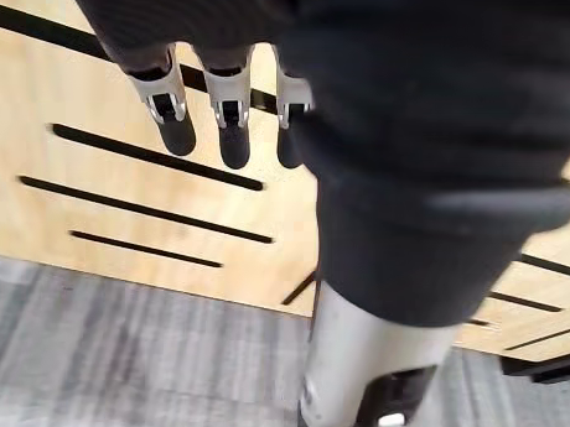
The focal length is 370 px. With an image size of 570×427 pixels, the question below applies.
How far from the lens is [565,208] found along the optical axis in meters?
0.058

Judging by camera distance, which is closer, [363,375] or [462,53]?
[462,53]

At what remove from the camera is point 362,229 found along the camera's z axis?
6.2cm

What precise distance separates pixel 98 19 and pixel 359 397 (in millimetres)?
96

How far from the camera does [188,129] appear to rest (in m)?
0.172

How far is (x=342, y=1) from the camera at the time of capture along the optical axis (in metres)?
0.053

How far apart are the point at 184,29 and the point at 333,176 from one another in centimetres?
4.6

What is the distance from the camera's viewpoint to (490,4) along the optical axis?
0.150ft

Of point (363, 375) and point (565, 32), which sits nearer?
point (565, 32)

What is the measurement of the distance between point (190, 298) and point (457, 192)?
70.7 centimetres

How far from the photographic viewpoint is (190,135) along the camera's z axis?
0.177m

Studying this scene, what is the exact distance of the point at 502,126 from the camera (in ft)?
0.169

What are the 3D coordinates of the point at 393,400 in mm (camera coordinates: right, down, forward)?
(22, 38, 74)

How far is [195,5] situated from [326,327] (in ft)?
0.220

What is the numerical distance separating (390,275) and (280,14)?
0.046 metres

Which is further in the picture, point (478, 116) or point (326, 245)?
point (326, 245)

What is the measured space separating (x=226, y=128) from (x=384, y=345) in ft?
0.429

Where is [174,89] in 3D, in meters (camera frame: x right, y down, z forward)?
(-0.041, -0.045, 0.142)

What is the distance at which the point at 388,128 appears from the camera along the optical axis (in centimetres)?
5.5

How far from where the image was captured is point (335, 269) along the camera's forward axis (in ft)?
0.230

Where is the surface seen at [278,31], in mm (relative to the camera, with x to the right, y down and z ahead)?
(-1, -35, 77)
